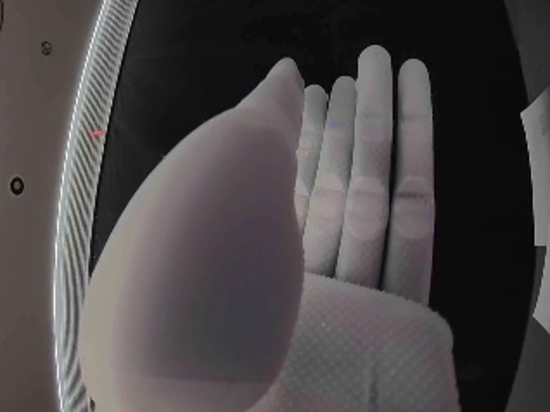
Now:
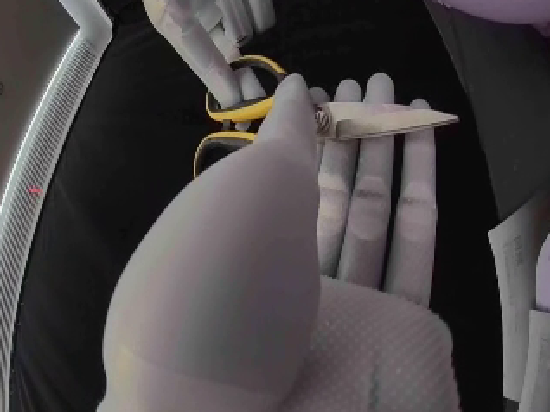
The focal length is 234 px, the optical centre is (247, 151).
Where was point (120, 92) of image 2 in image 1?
[166, 23]
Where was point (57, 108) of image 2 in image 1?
[105, 52]
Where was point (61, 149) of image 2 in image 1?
[114, 90]
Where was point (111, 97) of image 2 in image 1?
[158, 30]
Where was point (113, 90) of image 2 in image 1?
[159, 23]
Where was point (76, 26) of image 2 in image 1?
out of view
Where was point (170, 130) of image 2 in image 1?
[226, 48]
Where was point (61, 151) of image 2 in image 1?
[114, 91]
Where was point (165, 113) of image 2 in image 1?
[218, 33]
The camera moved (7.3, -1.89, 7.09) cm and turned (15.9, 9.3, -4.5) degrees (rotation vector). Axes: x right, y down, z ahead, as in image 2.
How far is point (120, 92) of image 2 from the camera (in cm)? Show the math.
In image 1: (166, 23)
Lens distortion: too large to triangulate
Estimated depth ≈ 109.4 cm
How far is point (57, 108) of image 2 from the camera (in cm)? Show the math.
In image 1: (105, 52)
Lens distortion: too large to triangulate
Estimated depth ≈ 110.5 cm
